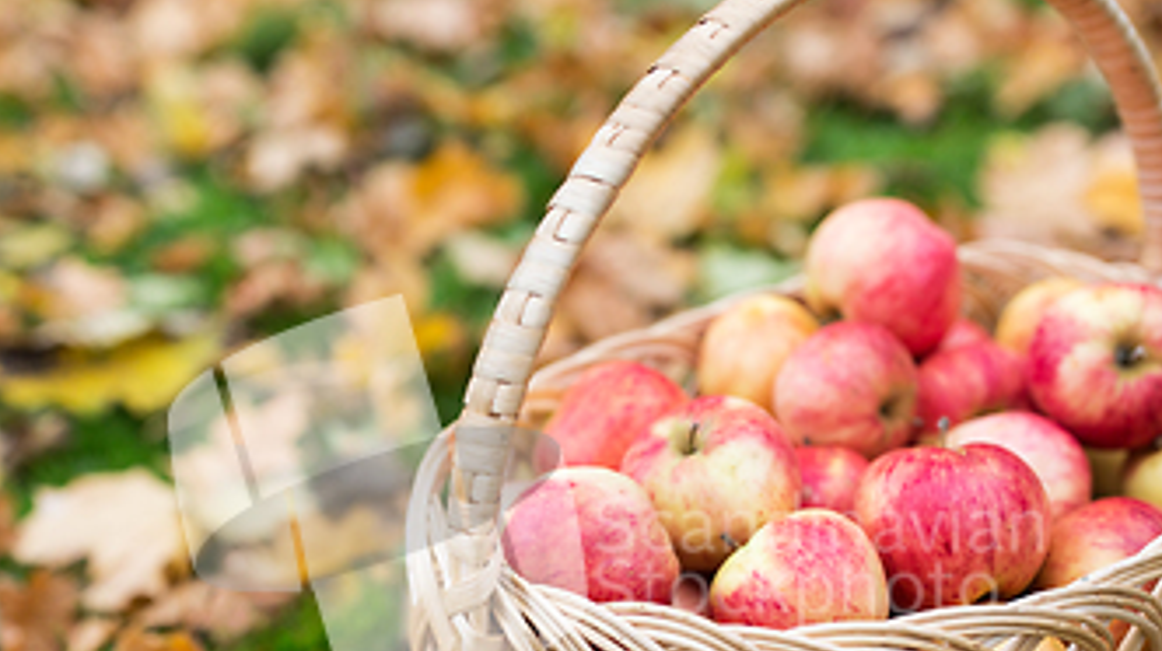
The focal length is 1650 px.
Question: i need the depth for the red apple at (953, 523)
Answer in cm.
Answer: 54.4

Question: What distance is the spot at (1065, 330) from the camera at in cm?
Answer: 62.9

Question: I need the actual distance from the spot at (271, 446) to the red apple at (953, 523), not the on-screen one. Answer in cm.
Answer: 37.3

Question: What is the depth value of the spot at (1121, 533) in cm?
Answer: 56.6

